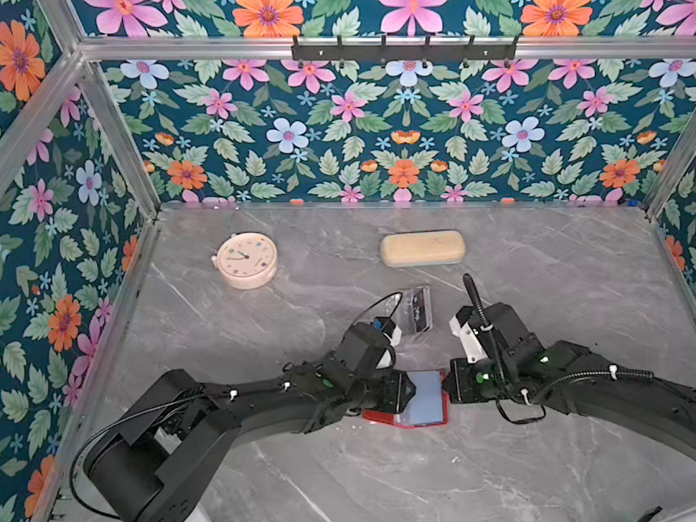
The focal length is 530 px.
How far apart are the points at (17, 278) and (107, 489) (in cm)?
53.5
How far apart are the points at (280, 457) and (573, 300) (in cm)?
64.2
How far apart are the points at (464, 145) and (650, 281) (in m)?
0.48
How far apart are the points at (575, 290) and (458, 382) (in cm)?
44.0
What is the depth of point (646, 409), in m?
0.53
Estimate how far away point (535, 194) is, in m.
1.25
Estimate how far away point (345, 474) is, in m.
0.86
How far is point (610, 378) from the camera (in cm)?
57.8
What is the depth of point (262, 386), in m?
0.59
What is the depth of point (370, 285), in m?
1.10
